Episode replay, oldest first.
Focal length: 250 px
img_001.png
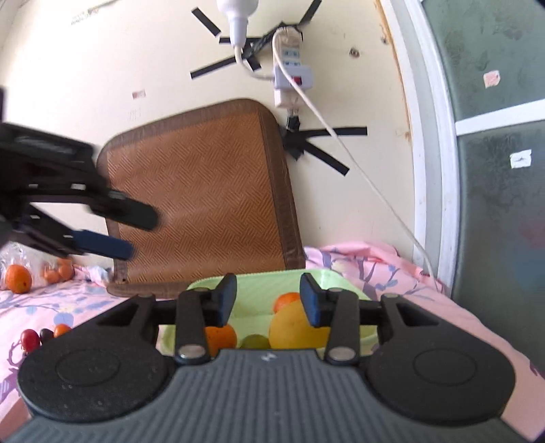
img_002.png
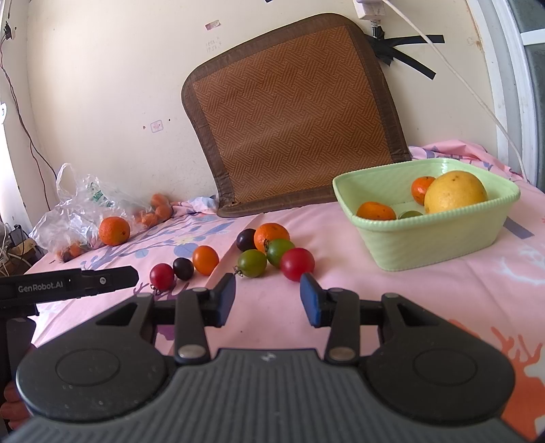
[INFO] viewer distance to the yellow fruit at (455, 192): 16.1 centimeters
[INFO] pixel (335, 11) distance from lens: 34.8 centimeters
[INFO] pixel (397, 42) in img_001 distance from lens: 39.8 centimeters
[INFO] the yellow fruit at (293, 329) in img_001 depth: 16.3 centimeters
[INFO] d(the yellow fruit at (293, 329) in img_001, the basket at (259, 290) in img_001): 14.1 centimeters
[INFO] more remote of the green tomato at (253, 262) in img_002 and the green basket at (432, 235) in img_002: the green tomato
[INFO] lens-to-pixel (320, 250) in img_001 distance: 44.2 centimeters
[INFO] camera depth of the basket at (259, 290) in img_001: 30.2 centimeters
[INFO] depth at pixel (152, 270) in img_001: 45.9 centimeters
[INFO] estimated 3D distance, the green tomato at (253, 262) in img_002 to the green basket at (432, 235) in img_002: 15.7 centimeters
